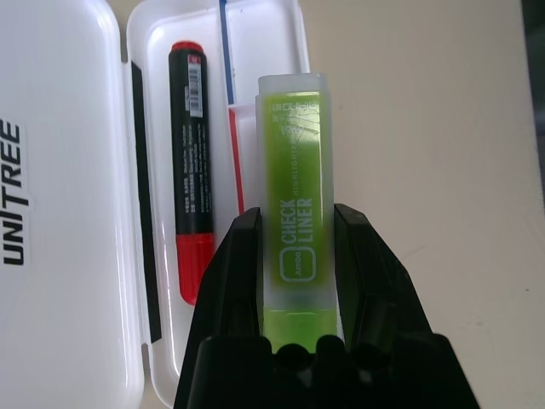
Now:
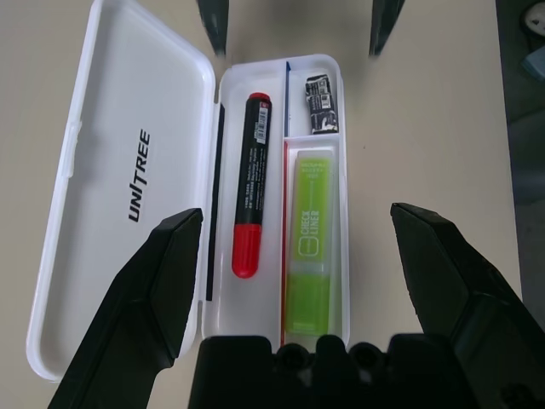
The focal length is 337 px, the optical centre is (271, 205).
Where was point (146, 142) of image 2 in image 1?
[15, 139]
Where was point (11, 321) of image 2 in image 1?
out of view
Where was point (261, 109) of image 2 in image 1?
[191, 66]
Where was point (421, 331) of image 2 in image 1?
hidden
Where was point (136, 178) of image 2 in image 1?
[6, 199]
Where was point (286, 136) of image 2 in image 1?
[231, 103]
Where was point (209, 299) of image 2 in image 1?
[156, 339]
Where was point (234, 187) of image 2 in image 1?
[169, 183]
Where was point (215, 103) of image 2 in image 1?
[124, 62]
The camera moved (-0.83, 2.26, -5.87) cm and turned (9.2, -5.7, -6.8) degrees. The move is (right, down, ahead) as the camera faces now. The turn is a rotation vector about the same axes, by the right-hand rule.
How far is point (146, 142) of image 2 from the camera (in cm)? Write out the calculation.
Same point in image 1: (15, 139)
Lens distortion: small
With the camera's turn undone = (15, 139) rotated by (-9.2, 5.7, 6.8) degrees = (75, 171)
Disparity in x = 75 - 146 = -71 px
Pixels from centre = 75 - 271 = -196 px
Depth = (focal length · move right - pixels from centre · move ahead) / disparity = (337 · (-0.83) - (-196) · (-5.87)) / (-71) = (-279.71 - 1150.52) / (-71) = -1430.23 / (-71) = 20.1 cm
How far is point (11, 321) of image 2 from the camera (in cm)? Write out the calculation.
Same point in image 1: out of view, so can't triangulate
Depth by eye ≈ 24.3 cm
